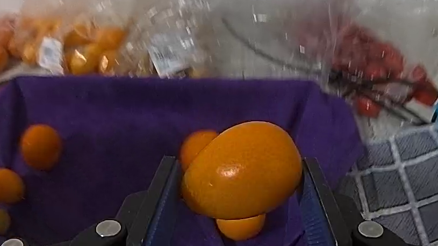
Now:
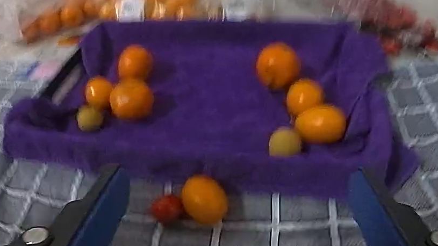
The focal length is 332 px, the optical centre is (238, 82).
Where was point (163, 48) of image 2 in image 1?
[79, 115]
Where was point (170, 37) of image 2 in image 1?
[87, 100]
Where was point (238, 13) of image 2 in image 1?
[169, 66]
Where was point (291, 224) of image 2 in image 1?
out of view
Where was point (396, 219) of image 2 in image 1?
on the gripper
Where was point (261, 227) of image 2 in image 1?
out of view
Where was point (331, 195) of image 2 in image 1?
out of view
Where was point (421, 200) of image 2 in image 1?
out of view
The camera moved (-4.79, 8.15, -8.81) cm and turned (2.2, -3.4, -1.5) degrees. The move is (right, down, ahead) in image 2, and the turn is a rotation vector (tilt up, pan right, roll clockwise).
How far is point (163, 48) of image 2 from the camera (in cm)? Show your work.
In image 1: (79, 115)
Lens distortion: too large to triangulate
Depth ≈ 40.0 cm
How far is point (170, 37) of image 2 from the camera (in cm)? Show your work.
In image 1: (87, 100)
Lens distortion: too large to triangulate
Depth ≈ 40.1 cm
